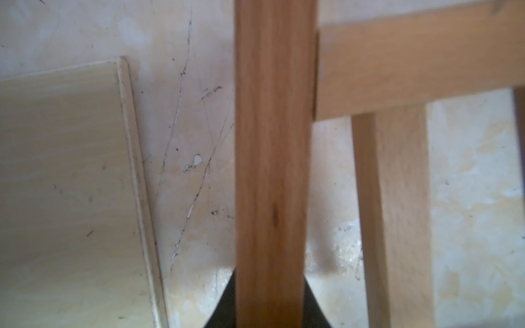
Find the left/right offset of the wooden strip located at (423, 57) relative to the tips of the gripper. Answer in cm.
Best guess: 4.3cm right.

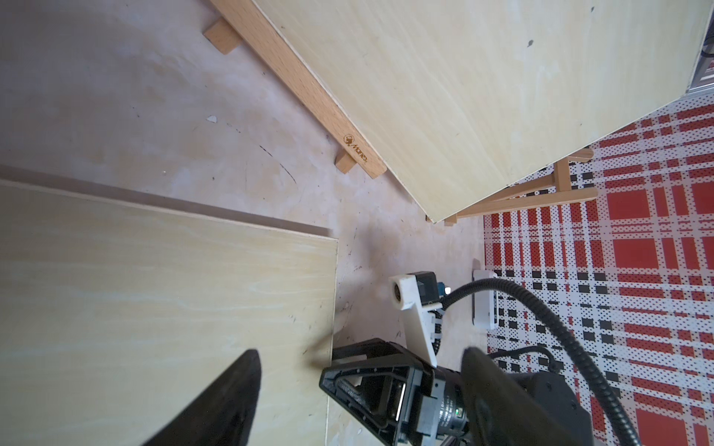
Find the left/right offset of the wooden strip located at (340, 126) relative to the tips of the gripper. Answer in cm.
Best guess: 1.9cm left.

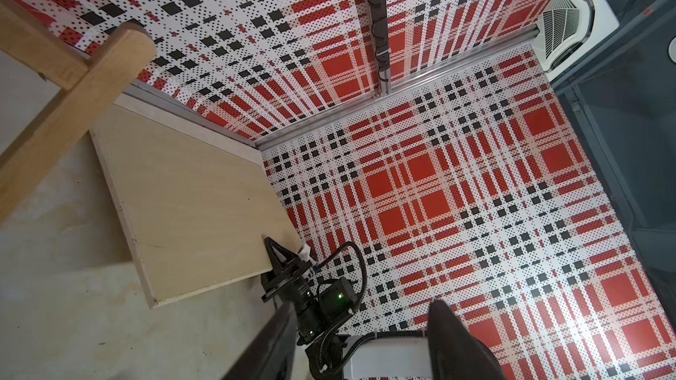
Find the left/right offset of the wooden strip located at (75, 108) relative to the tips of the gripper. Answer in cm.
Best guess: 17.5cm left.

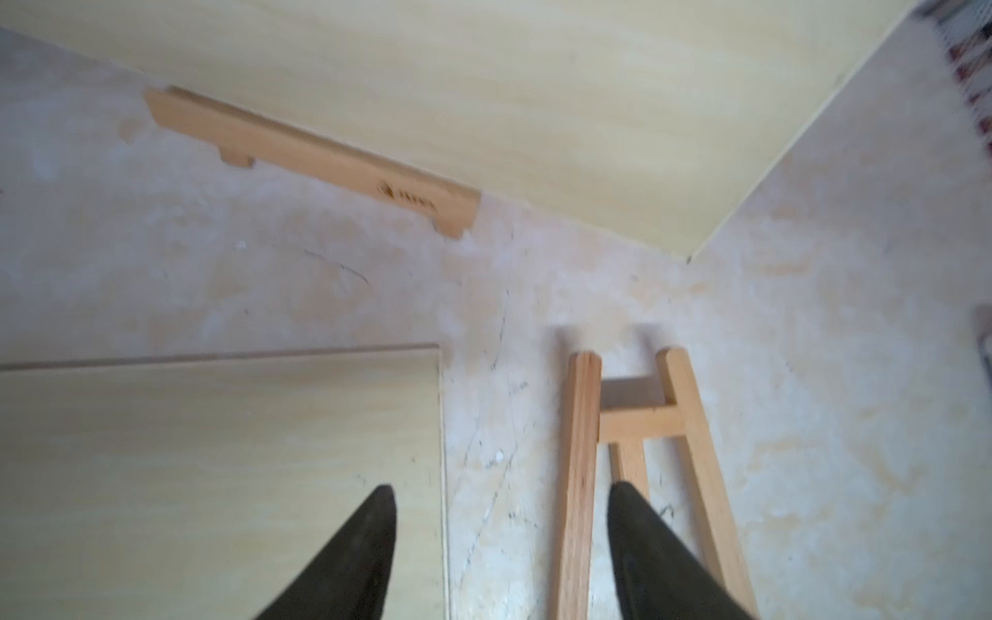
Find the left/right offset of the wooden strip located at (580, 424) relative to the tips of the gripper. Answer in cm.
Best guess: 5.1cm right.

